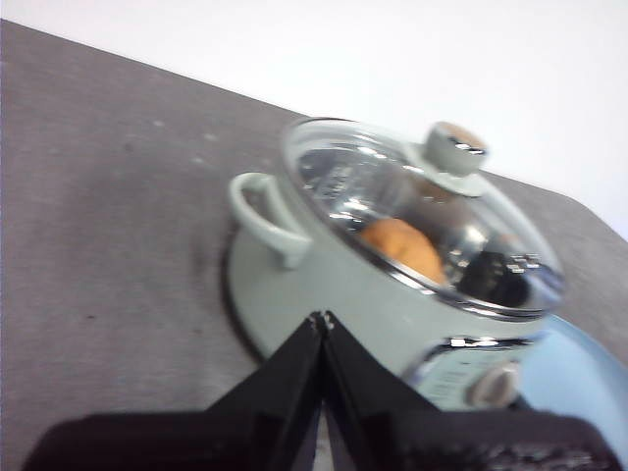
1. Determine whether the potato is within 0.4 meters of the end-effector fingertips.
yes
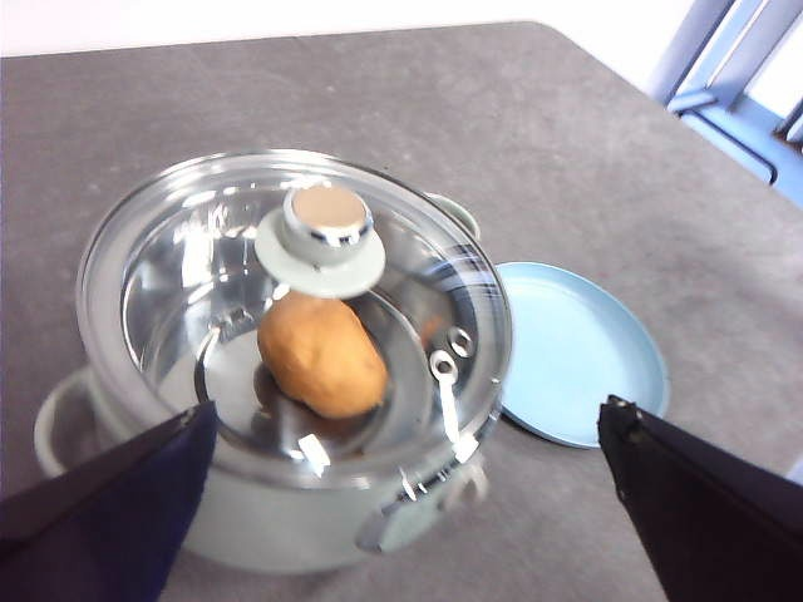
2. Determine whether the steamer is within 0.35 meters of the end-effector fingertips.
yes
